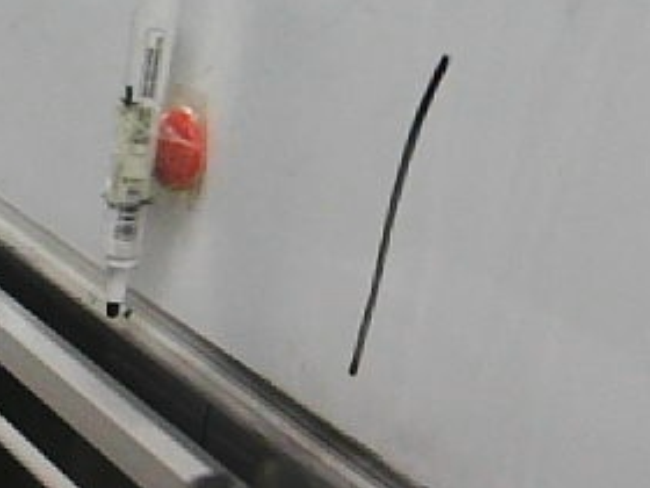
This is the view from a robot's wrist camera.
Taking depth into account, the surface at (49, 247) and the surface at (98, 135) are 6.3 cm apart.
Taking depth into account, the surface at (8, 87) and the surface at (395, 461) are 24.8 cm apart.
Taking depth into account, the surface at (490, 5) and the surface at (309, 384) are 13.7 cm apart.
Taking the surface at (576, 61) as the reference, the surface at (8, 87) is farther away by 19.6 cm.
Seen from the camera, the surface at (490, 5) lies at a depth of 30.5 cm.
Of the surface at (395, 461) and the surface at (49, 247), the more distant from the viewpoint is the surface at (49, 247).
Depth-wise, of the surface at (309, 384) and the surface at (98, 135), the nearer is the surface at (309, 384).
